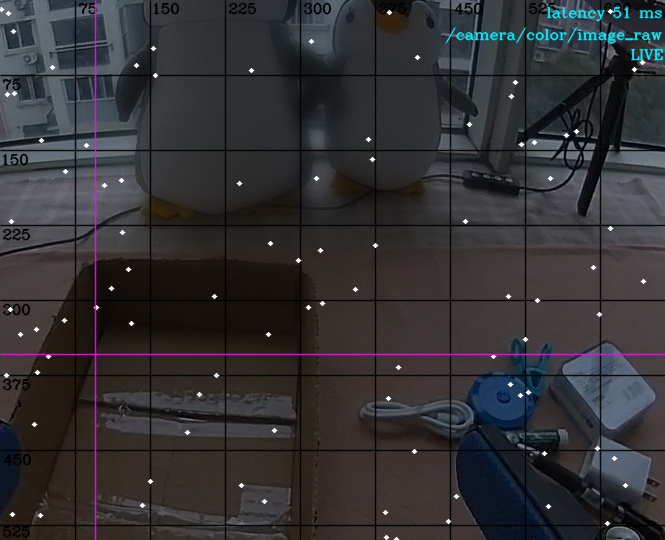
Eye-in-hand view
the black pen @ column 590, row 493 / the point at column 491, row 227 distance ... 12.1 inches
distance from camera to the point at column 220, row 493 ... 11.6 inches
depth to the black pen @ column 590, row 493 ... 11.7 inches
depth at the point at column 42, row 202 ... 20.8 inches
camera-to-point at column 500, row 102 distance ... 23.2 inches
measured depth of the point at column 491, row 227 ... 21.3 inches
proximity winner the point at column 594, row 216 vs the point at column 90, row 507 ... the point at column 90, row 507
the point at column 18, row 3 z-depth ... 18.7 inches
